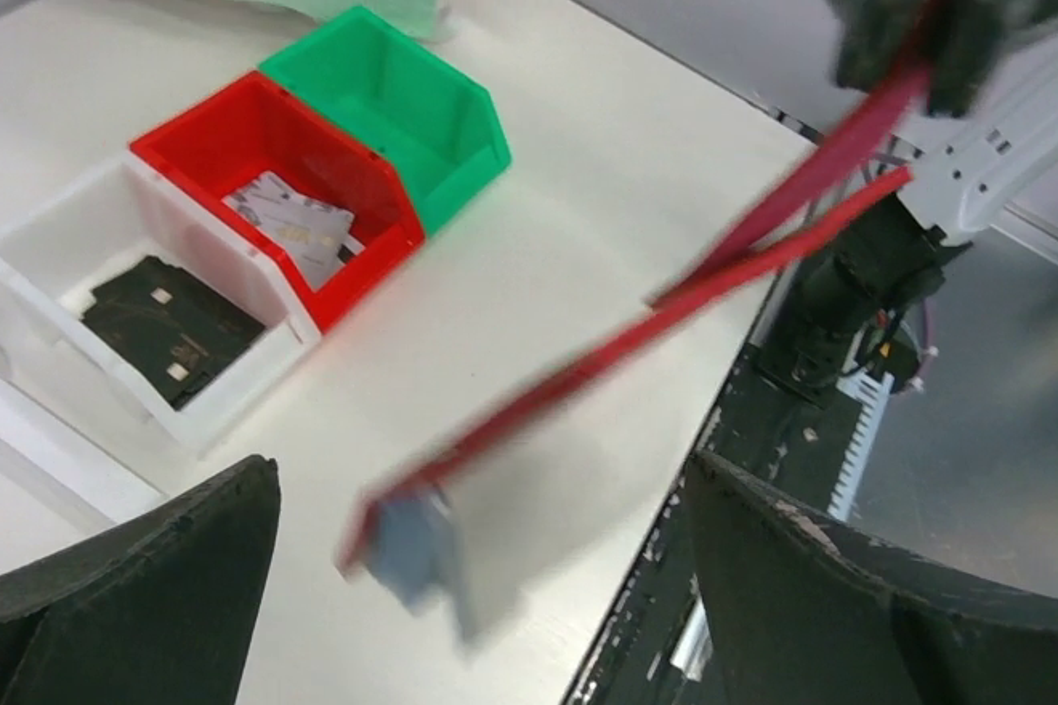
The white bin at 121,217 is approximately 12.3 cm in width.
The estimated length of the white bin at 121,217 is 18.4 cm.
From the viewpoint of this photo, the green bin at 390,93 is 61.7 cm away.
